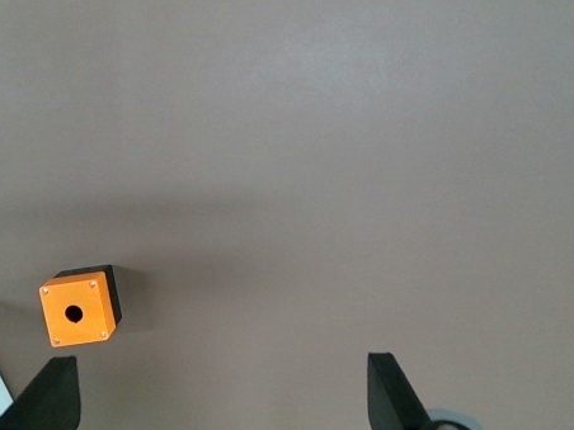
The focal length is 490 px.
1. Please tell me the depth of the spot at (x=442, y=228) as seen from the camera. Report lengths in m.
0.654m
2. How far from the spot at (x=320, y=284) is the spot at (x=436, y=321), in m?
0.164m
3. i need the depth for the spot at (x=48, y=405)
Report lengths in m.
0.128m
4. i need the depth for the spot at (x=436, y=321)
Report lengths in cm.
68.0cm
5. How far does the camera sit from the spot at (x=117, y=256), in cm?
63.9cm
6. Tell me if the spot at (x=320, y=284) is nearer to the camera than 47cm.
No
